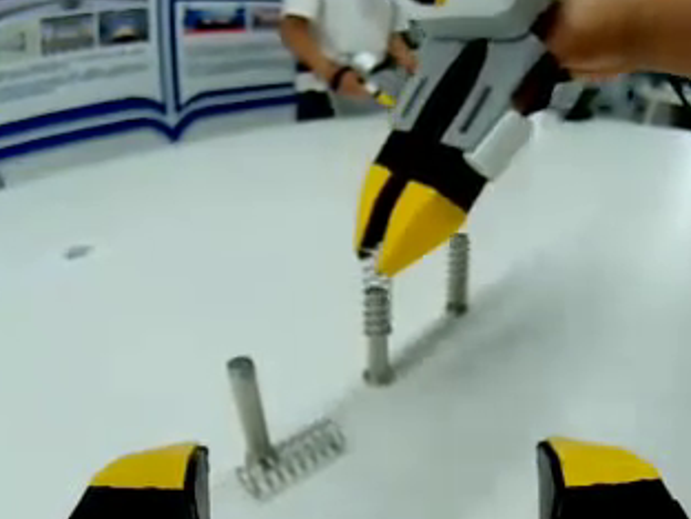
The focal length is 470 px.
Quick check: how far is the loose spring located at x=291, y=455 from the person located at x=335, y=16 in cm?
The 3D distance between the loose spring located at x=291, y=455 and the person located at x=335, y=16 comes to 132.1 centimetres.
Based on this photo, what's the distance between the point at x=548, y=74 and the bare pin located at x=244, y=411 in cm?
The 3D distance between the point at x=548, y=74 and the bare pin located at x=244, y=411 comes to 20.4 centimetres.
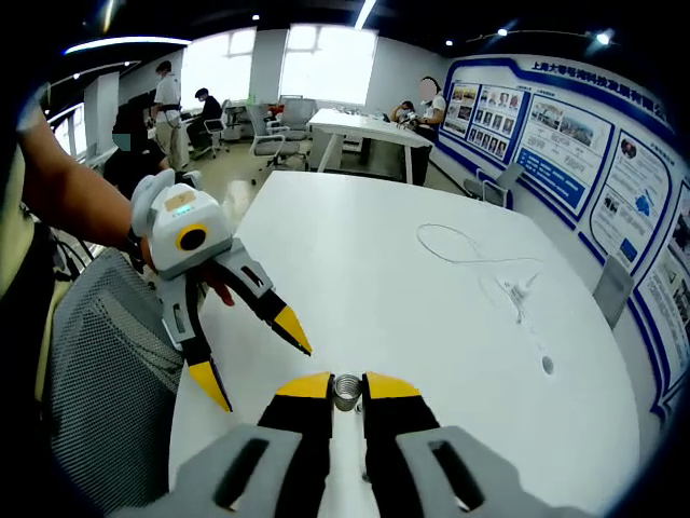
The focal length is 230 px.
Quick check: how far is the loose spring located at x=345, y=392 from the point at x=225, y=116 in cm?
The 3D distance between the loose spring located at x=345, y=392 and the point at x=225, y=116 comes to 450.4 centimetres.
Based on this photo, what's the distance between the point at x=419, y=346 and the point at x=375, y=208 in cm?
The 3D distance between the point at x=419, y=346 and the point at x=375, y=208 comes to 38.4 centimetres.
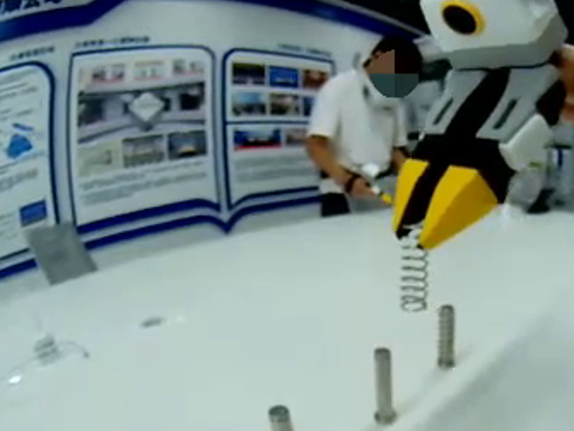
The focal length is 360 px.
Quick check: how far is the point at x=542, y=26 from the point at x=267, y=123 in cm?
The 3D distance between the point at x=542, y=26 and the point at x=267, y=123 comes to 243.5 centimetres.
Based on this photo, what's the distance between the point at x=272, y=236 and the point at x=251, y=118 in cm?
The 3D distance between the point at x=272, y=236 and the point at x=251, y=118 comes to 158.0 centimetres.
